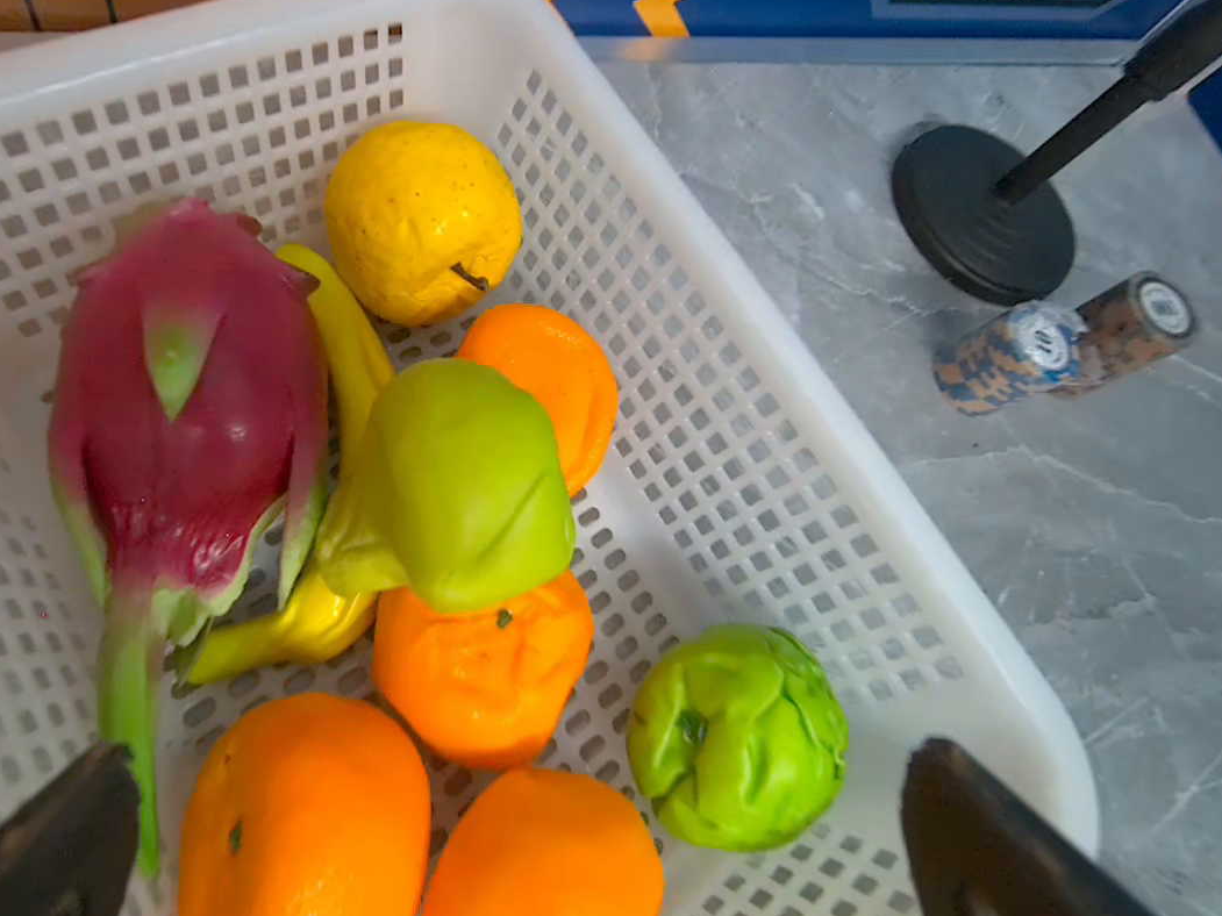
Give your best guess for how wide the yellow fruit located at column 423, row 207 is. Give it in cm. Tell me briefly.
Roughly 7.2 cm.

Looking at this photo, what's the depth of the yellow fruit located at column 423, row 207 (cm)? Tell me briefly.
That's 28.1 cm.

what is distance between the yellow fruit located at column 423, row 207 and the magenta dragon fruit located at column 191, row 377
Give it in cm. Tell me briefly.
It comes to 10.0 cm.

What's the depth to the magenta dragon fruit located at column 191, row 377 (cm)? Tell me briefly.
22.0 cm or so.

